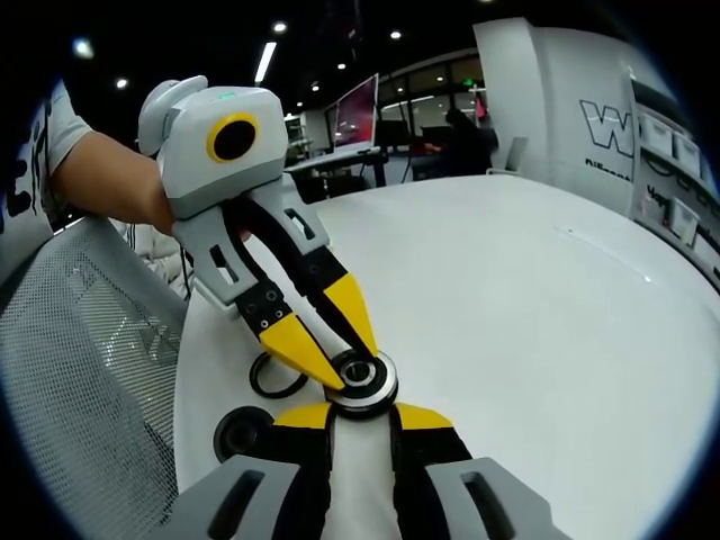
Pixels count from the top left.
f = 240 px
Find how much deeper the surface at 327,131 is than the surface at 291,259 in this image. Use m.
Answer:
4.147
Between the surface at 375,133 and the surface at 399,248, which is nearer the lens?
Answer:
surface at 399,248
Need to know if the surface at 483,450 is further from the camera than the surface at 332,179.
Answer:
No
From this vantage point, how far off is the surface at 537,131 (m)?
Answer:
1.270
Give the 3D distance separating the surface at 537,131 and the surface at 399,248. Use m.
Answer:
2.131
